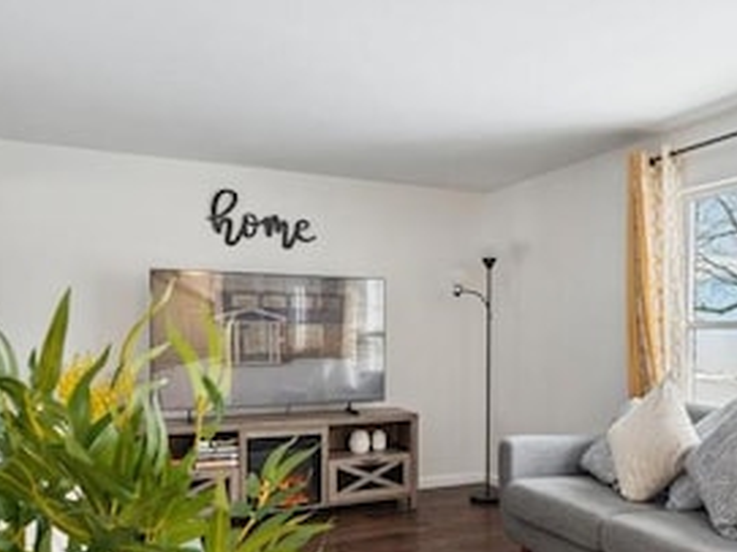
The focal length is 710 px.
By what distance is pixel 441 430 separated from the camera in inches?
202

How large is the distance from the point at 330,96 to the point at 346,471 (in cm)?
225

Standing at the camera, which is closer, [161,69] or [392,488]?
[161,69]

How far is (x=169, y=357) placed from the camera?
433 centimetres

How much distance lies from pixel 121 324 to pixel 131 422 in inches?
166

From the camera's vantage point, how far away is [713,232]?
3.55 meters

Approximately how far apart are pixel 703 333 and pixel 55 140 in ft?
12.3

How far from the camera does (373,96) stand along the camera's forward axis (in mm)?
3387

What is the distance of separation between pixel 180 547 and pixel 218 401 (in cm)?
14

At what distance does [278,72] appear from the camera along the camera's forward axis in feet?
10.3

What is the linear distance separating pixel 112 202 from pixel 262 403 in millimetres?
1501

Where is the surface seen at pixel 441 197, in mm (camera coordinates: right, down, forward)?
(586, -557, 5338)

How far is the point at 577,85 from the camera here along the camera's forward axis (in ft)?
10.3

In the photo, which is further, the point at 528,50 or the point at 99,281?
the point at 99,281

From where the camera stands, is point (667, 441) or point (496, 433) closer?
point (667, 441)

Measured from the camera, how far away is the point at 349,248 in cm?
503

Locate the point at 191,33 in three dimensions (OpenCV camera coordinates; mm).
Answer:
(-614, -859, 2819)

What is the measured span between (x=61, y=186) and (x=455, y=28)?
282cm

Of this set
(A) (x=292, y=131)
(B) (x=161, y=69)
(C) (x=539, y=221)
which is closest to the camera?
(B) (x=161, y=69)

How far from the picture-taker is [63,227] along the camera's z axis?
447 centimetres

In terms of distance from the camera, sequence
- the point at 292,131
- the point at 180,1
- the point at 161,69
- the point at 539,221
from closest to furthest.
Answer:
the point at 180,1 < the point at 161,69 < the point at 292,131 < the point at 539,221

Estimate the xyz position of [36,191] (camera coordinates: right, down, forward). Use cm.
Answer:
(-186, -44, 445)

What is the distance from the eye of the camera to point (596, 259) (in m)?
4.22
